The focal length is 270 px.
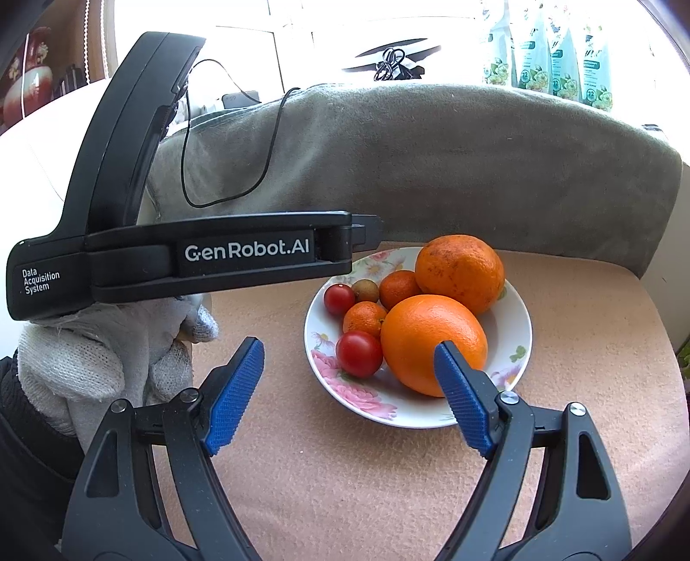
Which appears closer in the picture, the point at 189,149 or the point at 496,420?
the point at 496,420

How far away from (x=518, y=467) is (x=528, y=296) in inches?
8.75

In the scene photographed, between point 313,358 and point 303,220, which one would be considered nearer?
point 303,220

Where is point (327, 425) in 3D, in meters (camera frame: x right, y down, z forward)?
(-0.014, 0.108, 0.165)

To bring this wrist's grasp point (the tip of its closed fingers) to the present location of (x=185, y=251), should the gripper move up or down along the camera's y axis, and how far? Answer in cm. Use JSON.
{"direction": "up", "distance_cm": 4.2}

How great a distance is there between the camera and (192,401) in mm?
67

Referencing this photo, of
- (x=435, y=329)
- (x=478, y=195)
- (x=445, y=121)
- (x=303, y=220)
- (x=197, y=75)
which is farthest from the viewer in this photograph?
(x=197, y=75)

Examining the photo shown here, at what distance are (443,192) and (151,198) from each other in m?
0.513

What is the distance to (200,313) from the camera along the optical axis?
0.110 metres

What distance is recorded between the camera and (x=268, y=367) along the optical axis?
212 millimetres

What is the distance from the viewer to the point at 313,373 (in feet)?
0.667

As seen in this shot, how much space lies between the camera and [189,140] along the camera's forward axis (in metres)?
0.280

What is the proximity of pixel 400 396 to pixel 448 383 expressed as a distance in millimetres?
76

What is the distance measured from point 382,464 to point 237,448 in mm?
105

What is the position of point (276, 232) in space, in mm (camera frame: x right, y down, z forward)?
(-20, -11, 73)

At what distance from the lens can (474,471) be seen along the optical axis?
0.389 feet

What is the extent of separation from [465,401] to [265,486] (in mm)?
146

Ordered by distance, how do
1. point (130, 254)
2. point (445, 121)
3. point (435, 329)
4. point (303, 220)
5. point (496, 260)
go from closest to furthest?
1. point (130, 254)
2. point (303, 220)
3. point (435, 329)
4. point (496, 260)
5. point (445, 121)

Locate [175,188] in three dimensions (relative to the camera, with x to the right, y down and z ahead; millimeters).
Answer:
(-291, -143, 369)

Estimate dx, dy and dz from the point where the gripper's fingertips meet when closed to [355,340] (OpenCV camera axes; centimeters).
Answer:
(0.5, 0.8, 4.3)

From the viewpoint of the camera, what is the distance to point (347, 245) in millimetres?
81

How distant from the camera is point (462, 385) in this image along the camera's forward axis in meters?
0.083

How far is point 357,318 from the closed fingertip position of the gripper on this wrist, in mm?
67

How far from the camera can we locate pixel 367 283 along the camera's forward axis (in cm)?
22.3

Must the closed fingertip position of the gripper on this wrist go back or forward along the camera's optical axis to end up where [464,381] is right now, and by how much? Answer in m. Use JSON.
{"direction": "back", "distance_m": 0.047}

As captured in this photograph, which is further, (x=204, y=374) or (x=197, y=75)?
(x=197, y=75)

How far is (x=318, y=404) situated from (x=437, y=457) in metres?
0.094
